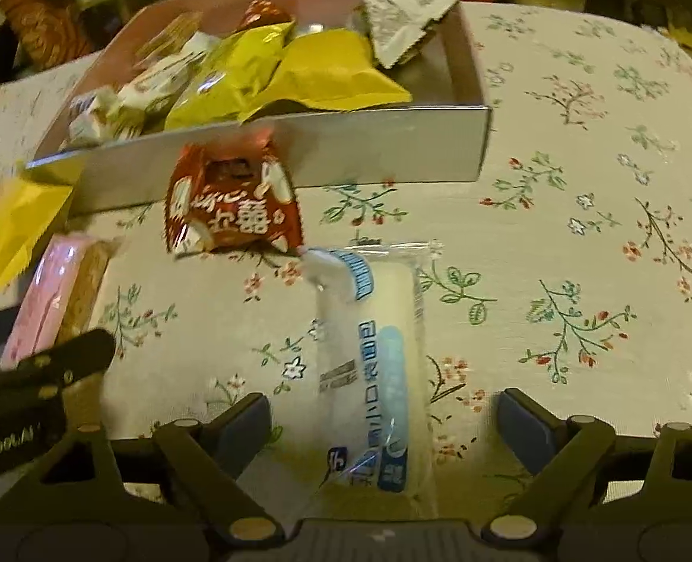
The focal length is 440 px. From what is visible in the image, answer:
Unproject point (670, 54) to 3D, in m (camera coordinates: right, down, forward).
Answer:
(0.279, -0.205, 0.272)

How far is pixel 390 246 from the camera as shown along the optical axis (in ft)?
0.65

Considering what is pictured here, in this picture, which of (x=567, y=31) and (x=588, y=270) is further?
(x=567, y=31)

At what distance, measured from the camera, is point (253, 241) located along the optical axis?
20.8 centimetres

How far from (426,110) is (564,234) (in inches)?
3.44

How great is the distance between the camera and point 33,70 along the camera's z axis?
1.09m

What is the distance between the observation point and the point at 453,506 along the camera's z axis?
0.456ft

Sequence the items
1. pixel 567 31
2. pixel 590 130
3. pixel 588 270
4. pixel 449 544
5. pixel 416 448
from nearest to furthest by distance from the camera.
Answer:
pixel 449 544 → pixel 416 448 → pixel 588 270 → pixel 590 130 → pixel 567 31

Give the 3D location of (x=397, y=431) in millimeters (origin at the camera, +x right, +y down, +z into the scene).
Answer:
(14, 43, 121)

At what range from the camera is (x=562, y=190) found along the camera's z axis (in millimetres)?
204

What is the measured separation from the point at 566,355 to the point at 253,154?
16.0 centimetres

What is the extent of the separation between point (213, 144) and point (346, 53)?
7.5cm

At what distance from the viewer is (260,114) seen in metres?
0.18

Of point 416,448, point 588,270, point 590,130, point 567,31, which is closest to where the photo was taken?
point 416,448

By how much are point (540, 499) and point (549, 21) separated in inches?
14.76

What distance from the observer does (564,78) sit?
25.3cm

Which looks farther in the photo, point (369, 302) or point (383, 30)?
point (383, 30)

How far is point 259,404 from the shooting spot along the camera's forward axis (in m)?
0.12

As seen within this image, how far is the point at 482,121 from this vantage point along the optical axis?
0.18 metres

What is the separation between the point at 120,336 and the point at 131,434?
5.0 centimetres

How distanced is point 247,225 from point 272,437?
88mm

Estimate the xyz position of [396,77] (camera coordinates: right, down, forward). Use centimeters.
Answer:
(3.1, -13.3, 26.5)
